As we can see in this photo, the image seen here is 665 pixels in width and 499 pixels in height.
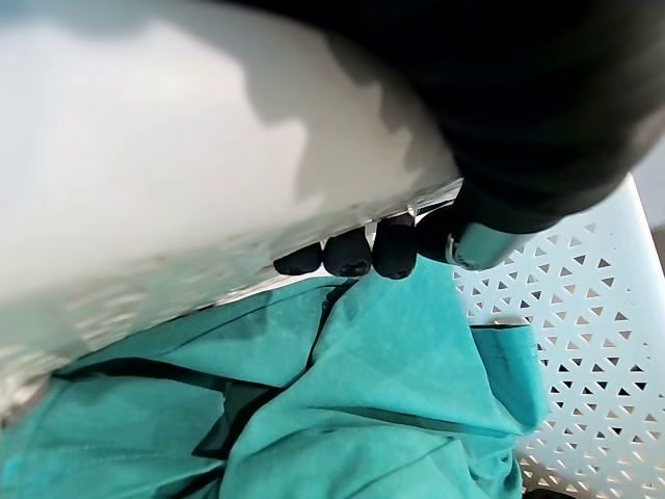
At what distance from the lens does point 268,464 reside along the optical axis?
0.132 m

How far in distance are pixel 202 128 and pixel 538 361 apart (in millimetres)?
235

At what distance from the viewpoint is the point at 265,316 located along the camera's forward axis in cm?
15.5

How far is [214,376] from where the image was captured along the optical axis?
145 mm

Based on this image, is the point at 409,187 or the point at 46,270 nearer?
the point at 46,270

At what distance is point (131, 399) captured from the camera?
0.425 ft

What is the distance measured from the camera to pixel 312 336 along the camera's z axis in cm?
16.2

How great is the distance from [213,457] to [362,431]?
63 mm

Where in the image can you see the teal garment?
(352,415)

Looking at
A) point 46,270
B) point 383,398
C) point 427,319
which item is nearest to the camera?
point 46,270

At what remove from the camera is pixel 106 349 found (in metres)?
0.131

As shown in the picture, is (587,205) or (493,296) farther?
(493,296)

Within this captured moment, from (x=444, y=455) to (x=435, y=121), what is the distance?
0.501 ft

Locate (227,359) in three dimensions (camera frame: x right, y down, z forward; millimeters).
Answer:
(-49, 39, 143)

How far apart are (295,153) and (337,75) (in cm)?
1.4

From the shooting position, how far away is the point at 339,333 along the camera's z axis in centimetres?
16.7

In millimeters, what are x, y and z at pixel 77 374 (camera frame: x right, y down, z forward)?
(-103, 41, 129)

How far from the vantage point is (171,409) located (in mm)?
135
